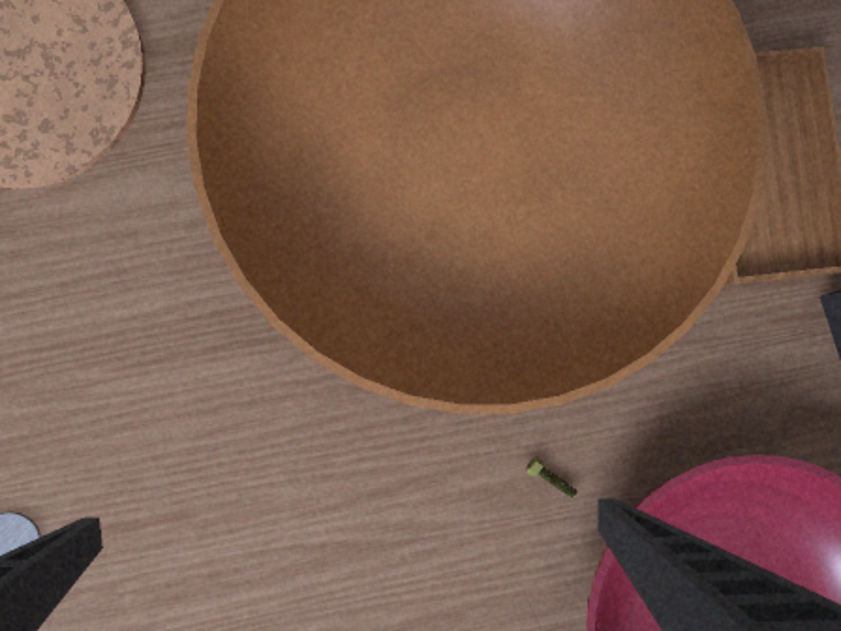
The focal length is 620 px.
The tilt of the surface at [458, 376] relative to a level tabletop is 54 degrees.
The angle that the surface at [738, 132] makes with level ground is 65 degrees.
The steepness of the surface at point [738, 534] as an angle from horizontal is 2 degrees.
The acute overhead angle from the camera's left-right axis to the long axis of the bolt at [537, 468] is 35 degrees.
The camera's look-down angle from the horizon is 81 degrees.
